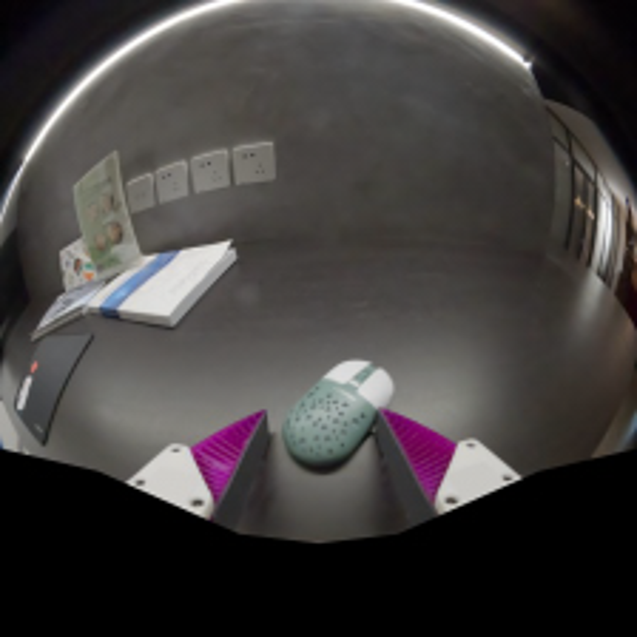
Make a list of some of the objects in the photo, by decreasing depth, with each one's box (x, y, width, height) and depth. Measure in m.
- white wall socket: [233, 142, 43, 43]; 0.444 m
- white wall socket: [191, 151, 39, 42]; 0.441 m
- white wall socket: [156, 162, 32, 43]; 0.439 m
- white wall socket: [128, 173, 28, 40]; 0.433 m
- white book with blue band: [85, 242, 151, 85]; 0.357 m
- green and white computer mouse: [282, 361, 110, 105]; 0.156 m

